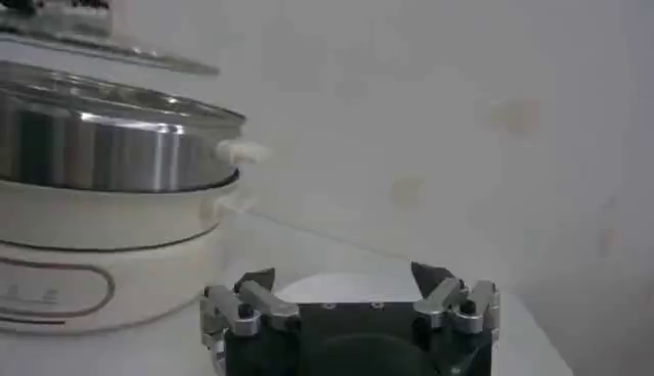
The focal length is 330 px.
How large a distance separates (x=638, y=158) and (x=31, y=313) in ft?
2.739

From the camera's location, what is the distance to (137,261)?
31.4 cm

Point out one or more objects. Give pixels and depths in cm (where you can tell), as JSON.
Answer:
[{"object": "shiny steamer", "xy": [112, 138], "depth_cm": 26.8}, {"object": "cover", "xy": [112, 49]}]

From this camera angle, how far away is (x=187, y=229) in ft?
1.134

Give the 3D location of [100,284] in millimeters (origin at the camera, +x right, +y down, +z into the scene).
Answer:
(-209, 84, 301)

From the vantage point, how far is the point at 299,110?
65.6 centimetres

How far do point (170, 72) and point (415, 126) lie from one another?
1.697 feet

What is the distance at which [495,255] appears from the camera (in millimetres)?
633

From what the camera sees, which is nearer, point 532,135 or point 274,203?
point 532,135

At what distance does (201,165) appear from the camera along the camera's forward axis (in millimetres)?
330

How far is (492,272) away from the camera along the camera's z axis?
0.641 m

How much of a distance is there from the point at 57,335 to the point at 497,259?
66.1 centimetres

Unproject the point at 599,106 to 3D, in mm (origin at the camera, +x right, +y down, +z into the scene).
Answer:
(446, -142, 543)

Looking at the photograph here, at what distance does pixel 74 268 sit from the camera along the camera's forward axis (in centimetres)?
28.8

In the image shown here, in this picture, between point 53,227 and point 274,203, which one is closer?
point 53,227

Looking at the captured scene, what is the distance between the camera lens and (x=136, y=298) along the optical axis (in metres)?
0.324

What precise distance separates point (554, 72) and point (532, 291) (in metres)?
0.399
